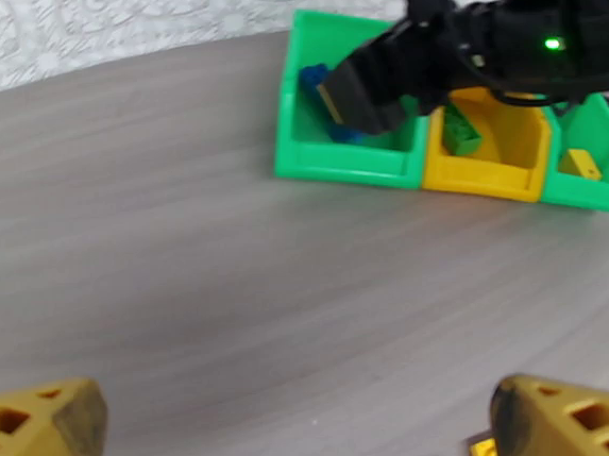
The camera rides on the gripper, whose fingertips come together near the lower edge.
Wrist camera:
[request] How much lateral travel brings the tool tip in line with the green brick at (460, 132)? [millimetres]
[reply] 168 millimetres right to line up with the green brick at (460, 132).
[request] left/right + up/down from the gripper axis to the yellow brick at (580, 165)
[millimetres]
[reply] To line the gripper up with the yellow brick at (580, 165) in its own frame, it should move 305 millimetres right and 65 millimetres down.
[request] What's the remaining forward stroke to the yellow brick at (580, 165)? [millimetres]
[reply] About 299 millimetres.
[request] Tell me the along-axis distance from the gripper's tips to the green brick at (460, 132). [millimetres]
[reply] 333 millimetres along the approach axis.
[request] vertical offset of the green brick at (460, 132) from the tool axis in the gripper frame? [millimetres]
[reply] In the gripper frame, the vertical correction needed to align with the green brick at (460, 132) is 49 millimetres down.
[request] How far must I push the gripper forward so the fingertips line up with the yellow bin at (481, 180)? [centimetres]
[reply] The yellow bin at (481, 180): 26.1 centimetres.
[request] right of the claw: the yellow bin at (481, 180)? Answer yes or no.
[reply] Yes
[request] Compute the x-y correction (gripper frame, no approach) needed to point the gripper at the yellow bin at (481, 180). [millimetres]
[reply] To center the yellow bin at (481, 180) on the tool axis, the gripper moves 164 millimetres right and 66 millimetres down.
